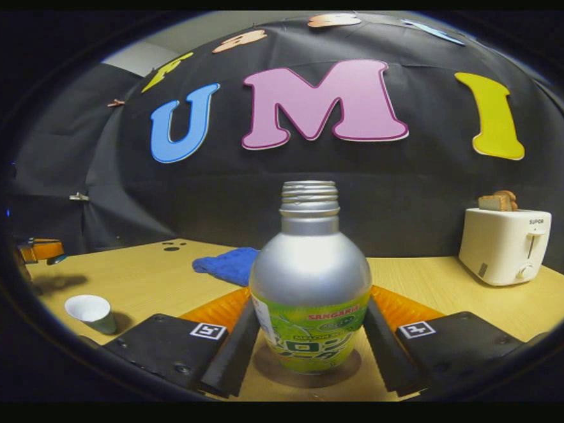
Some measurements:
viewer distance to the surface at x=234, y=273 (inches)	14
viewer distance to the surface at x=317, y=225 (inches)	4
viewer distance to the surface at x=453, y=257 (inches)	14
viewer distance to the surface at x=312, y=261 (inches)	3
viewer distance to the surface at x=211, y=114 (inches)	19
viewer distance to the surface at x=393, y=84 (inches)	12
